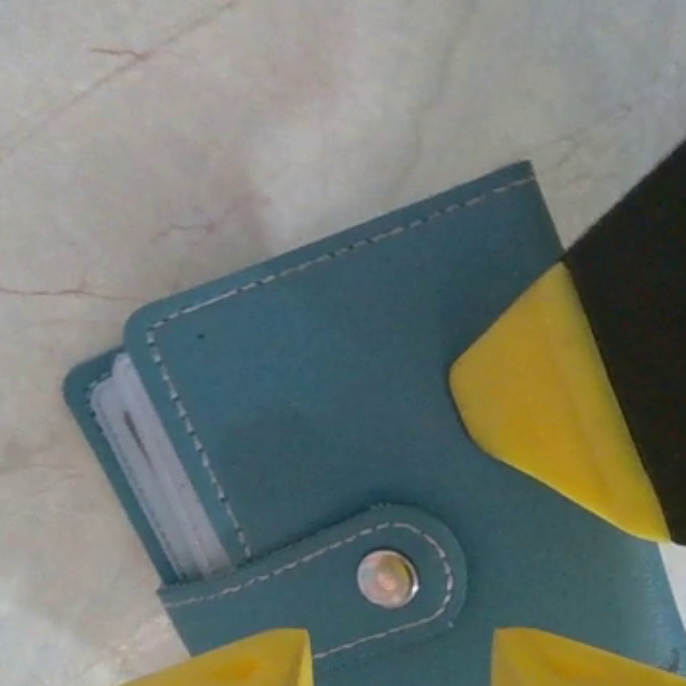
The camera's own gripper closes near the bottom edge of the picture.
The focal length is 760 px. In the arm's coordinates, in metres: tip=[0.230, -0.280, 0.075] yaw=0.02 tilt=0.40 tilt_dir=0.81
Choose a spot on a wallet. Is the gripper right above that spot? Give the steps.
Wallet: at (272, 422)
Where the gripper would land: (353, 581)
Offset right in the image ≈ -0.011 m
Offset up in the image ≈ 0.024 m
Image right, in the arm's axes = (cos(yaw), sin(yaw)) = (cos(0.02), sin(0.02)) = (1.000, 0.020)
Image up, in the arm's axes = (-sin(yaw), cos(yaw)) = (-0.020, 1.000)
Move = offset right × image right + offset up × image up = -0.011 × (1.000, 0.020) + 0.024 × (-0.020, 1.000) = (-0.011, 0.024) m
New position = tip + move = (0.230, -0.280) + (-0.011, 0.024) = (0.219, -0.256) m
Length of the move = √((-0.011)² + 0.024²) = 0.026 m
Lined up (within 0.02 m)? 0.026 ≥ 0.02, so no
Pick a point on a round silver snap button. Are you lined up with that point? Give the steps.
Round silver snap button: at (388, 577)
Where the gripper would land: (353, 581)
Offset right in the image ≈ 0.005 m
Offset up in the image ≈ 0.000 m
Image right, in the arm's axes = (cos(yaw), sin(yaw)) = (cos(0.02), sin(0.02)) = (1.000, 0.020)
Image up, in the arm's axes = (-sin(yaw), cos(yaw)) = (-0.020, 1.000)
Move = offset right × image right + offset up × image up = 0.005 × (1.000, 0.020) + 0.000 × (-0.020, 1.000) = (0.005, 0.000) m
New position = tip + move = (0.230, -0.280) + (0.005, 0.000) = (0.235, -0.280) m
Length of the move = √(0.005² + 0.000²) = 0.005 m
Lined up (within 0.02 m)? 0.005 < 0.02, so yes
